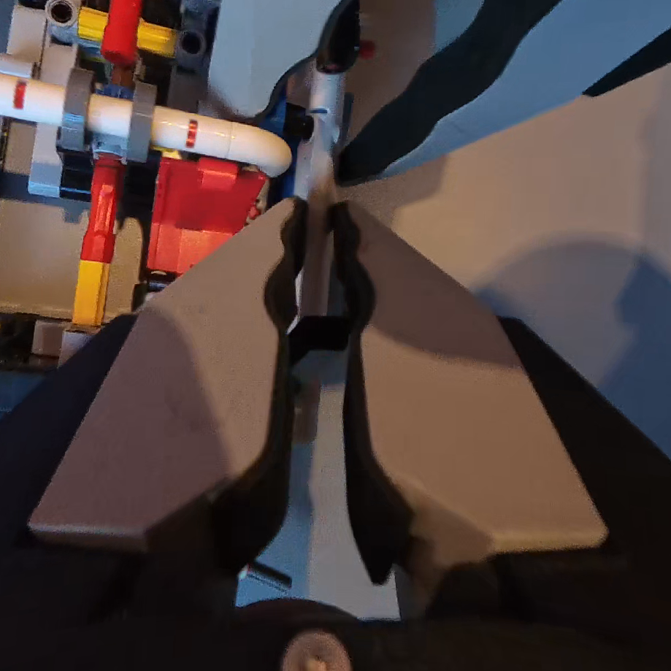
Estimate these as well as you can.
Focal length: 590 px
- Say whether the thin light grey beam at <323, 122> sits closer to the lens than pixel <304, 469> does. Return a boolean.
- True
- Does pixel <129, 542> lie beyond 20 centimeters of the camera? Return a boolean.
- False
